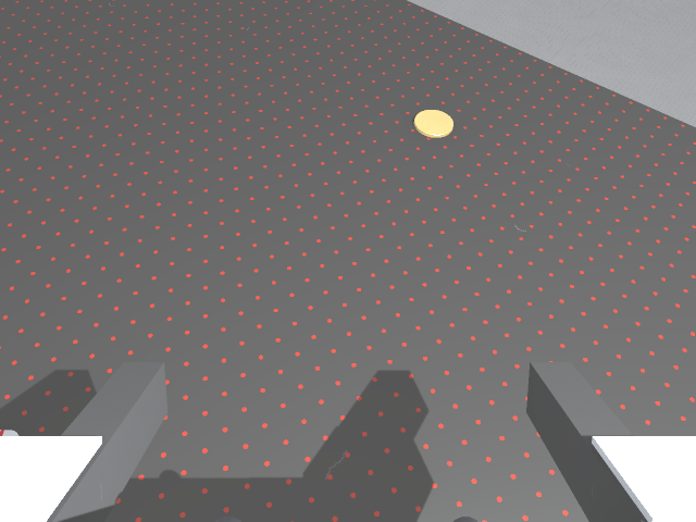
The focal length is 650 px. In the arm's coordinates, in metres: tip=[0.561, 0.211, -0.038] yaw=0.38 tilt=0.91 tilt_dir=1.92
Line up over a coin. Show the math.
Coin: pixel (433, 123)
Spot straight below the gripper: (338, 470)
Error right in the image ≈ 0.045 m
Error up in the image ≈ 0.176 m
Image right, in the arm's axes = (cos(yaw), sin(yaw)) = (cos(0.38), sin(0.38)) = (0.929, 0.371)
Image up, in the arm's axes = (-sin(yaw), cos(yaw)) = (-0.371, 0.929)
Move = error right × image right + error up × image up = 0.045 × (0.929, 0.371) + 0.176 × (-0.371, 0.929) = (-0.023, 0.180) m
Goal = tip + move = (0.561, 0.211) + (-0.023, 0.180) = (0.538, 0.391) m
Length of the move = √((-0.023)² + 0.180²) = 0.181 m
Already lined up (within 0.02 m)? 0.181 ≥ 0.02, so no
